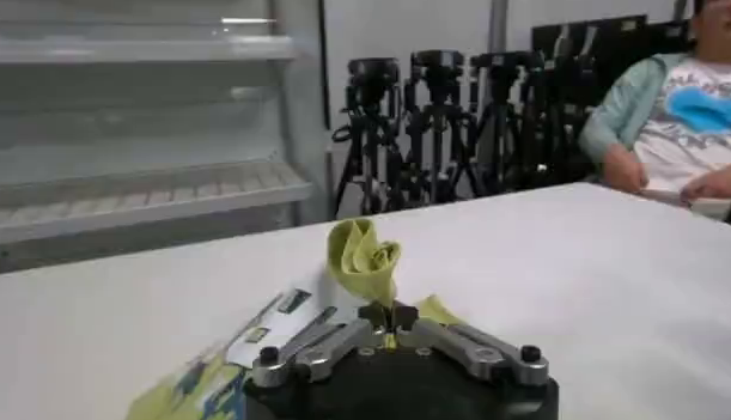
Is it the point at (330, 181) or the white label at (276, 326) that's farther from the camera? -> That's the point at (330, 181).
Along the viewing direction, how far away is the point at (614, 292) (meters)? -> Looks like 0.41 m.
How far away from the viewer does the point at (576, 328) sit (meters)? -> 0.36 m, roughly.
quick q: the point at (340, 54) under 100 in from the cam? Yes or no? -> yes
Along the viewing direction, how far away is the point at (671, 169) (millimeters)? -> Estimated at 1126 mm.
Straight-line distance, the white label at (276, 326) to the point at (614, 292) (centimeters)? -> 35 cm or so.
